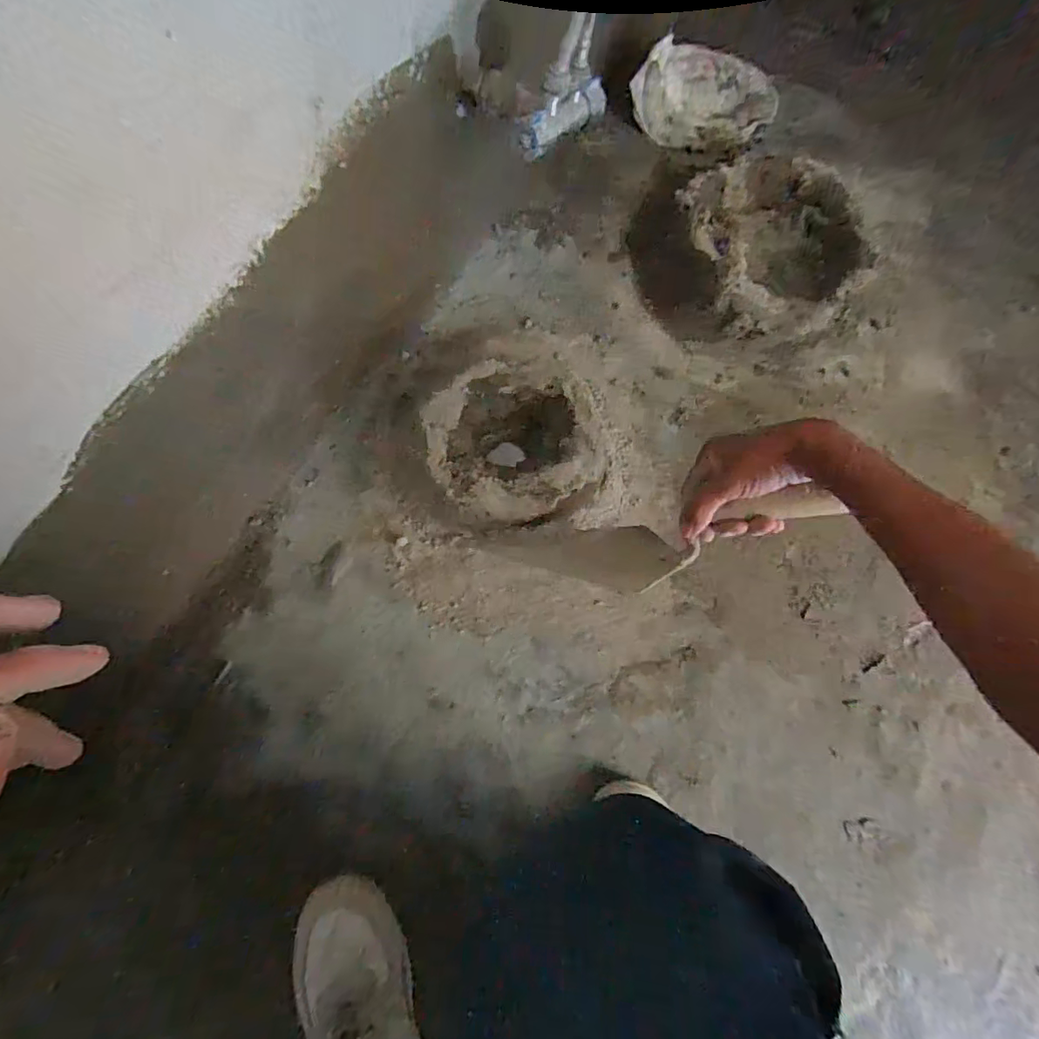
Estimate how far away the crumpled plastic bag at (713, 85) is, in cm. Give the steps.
Opposite edges: (629, 94), (779, 95)
Actual size ~ 20.0 cm
Size in pixels = sqrt((779 - 629)**2 + (95 - 94)**2) = 150 px
Focal length ~ 520 px
Distance = focal length * actual size / size in pixels = 520 * 20.0 / 150 = 69.3 cm
